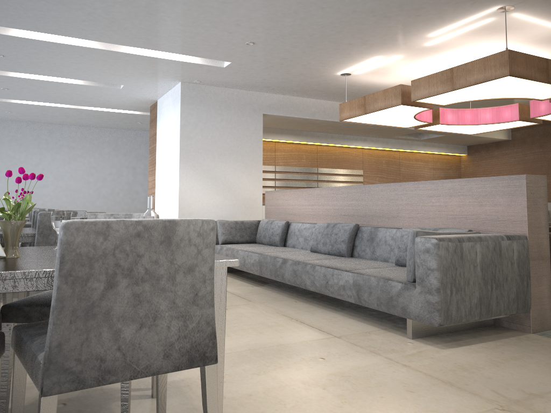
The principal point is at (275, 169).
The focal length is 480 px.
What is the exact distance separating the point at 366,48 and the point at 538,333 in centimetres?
323

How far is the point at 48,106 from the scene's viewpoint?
26.7ft

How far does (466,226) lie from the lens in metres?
3.48

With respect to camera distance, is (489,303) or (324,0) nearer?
(489,303)

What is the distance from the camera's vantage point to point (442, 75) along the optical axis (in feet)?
15.1

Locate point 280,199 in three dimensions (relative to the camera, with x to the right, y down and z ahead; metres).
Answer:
(0.06, 0.38, 6.02)

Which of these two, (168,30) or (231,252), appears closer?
(168,30)

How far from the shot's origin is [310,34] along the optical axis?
4.70 metres

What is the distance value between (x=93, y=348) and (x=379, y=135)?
28.0ft

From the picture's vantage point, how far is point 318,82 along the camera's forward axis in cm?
650

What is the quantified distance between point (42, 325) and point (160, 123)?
6.31 metres

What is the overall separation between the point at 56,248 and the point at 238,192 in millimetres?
5061

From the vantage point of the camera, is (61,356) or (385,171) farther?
(385,171)

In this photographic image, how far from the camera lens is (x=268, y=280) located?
202 inches

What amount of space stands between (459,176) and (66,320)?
35.2ft

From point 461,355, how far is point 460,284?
0.38 metres

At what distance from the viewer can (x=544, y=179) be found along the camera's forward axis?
3171 millimetres

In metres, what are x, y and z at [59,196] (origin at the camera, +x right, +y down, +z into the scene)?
(-4.46, 0.57, 9.83)

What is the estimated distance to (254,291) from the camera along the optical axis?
4463mm

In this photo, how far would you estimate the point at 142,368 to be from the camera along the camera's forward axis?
114 cm

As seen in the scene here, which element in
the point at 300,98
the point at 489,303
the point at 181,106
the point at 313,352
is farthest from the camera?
the point at 300,98

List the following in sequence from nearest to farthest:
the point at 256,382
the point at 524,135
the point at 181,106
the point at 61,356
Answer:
the point at 61,356 → the point at 256,382 → the point at 181,106 → the point at 524,135

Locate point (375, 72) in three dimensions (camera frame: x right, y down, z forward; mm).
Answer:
(1269, -1224, 6049)
